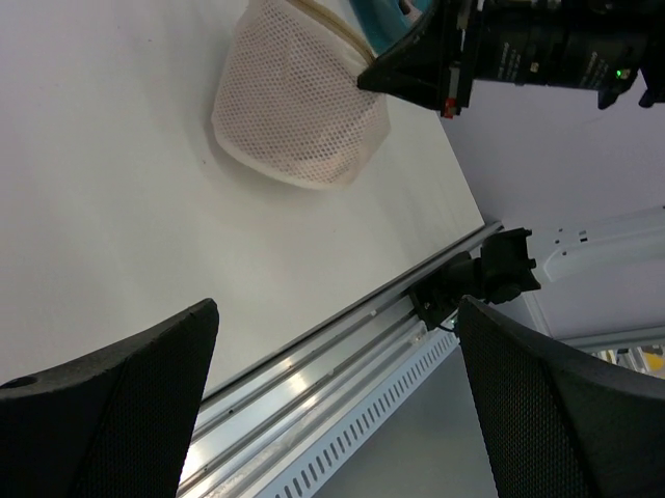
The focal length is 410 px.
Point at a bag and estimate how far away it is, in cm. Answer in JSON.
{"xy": [292, 116], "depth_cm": 37.8}
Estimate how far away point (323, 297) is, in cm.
47.6
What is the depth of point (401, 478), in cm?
47.4
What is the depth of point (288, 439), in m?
0.390
